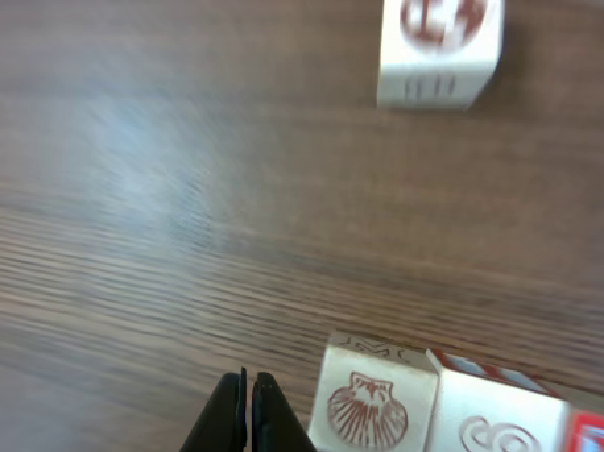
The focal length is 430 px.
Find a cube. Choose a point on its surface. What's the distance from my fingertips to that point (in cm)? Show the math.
Where the fingertips would meet: at (246, 393), depth: about 9.5 cm
Cube: at (441, 33), depth: about 11.6 cm
Forward = object depth - fingertip depth = 11.6 - 9.5 = 2.1 cm
Right of the fingertips: about 5.3 cm
Down from the fingertips: about -9.0 cm
Distance = sqrt(forward^2 + right^2 + down^2) = sqrt(2.1^2 + 5.3^2 + (-9.0)^2) = 10.7 cm
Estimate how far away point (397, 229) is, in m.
0.145
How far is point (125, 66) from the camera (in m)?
0.176
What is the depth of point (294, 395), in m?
0.151
